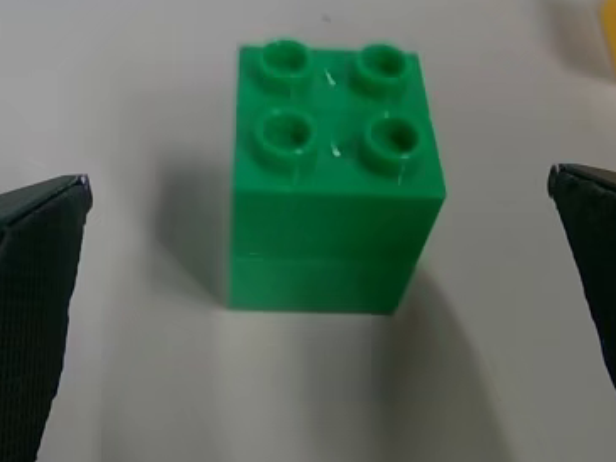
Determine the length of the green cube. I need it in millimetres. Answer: Measured along its longest side, the green cube is about 48 millimetres.
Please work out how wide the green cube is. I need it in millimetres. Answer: Measured across, the green cube comes to 32 millimetres.
